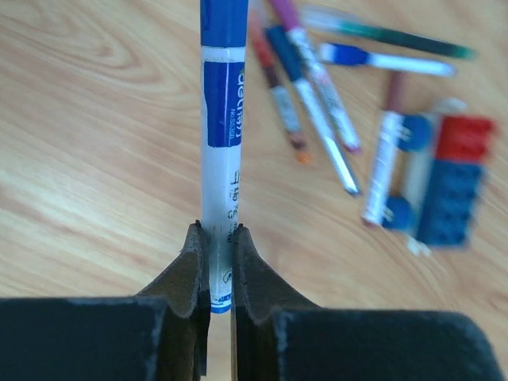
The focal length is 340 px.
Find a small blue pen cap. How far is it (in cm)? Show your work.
Pixel: (230, 33)
Opposite edges: (201, 23), (246, 23)
Size in the image = 246 - 201 = 45 px
Actual size ≈ 1.4 cm
Depth = focal length × actual size / size in the image = 340 × 1.4 / 45 = 10.6 cm
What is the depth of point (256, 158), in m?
0.26
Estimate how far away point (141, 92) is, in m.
0.23
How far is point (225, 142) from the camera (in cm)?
11.7
